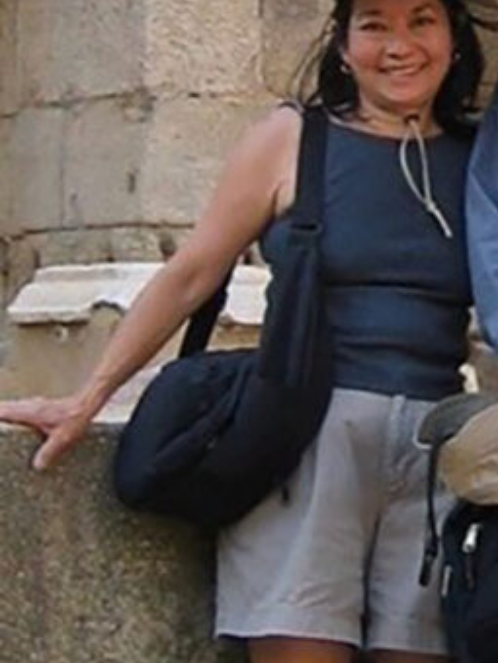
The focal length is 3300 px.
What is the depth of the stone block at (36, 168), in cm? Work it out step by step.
Opposite edges: (37, 108), (33, 229)
Real span ~ 28.7 cm
Span in the image = sqrt((37 - 33)**2 + (229 - 108)**2) = 121 px
Depth = focal length * real span / span in the image = 3300 * 28.7 / 121 = 782.7 cm
